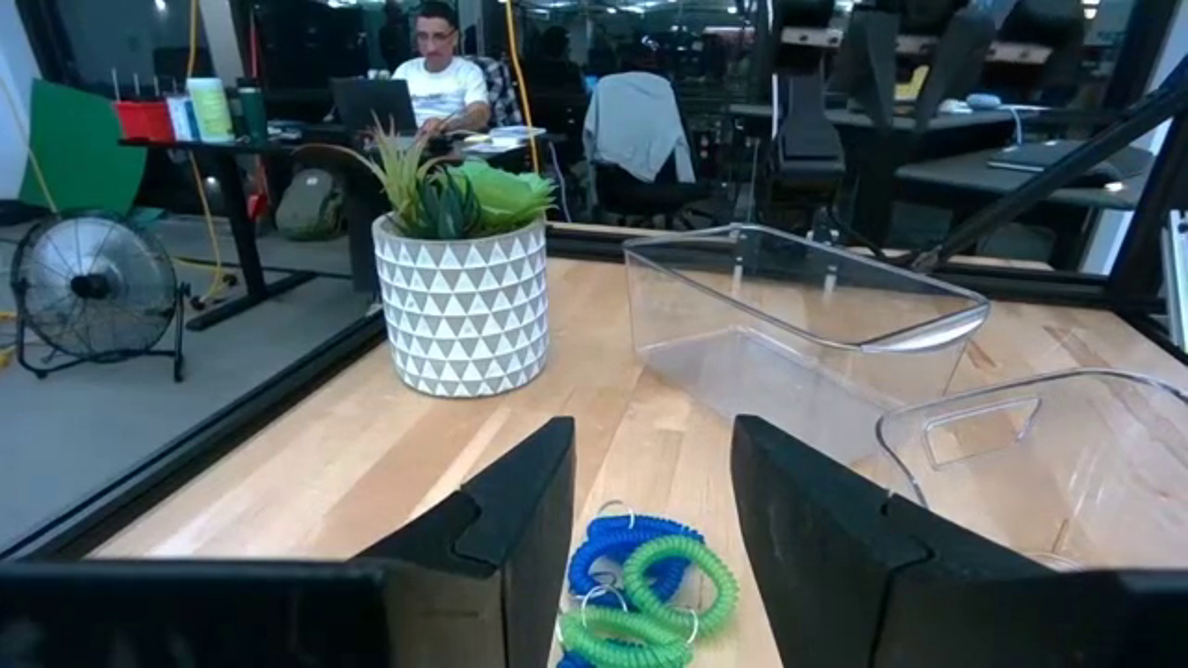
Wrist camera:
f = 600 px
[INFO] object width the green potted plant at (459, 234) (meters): 0.122
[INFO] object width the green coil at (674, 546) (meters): 0.052
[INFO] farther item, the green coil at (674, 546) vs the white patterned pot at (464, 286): white patterned pot
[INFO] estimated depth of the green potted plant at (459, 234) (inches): 16.6
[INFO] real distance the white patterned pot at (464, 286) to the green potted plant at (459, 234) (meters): 0.037
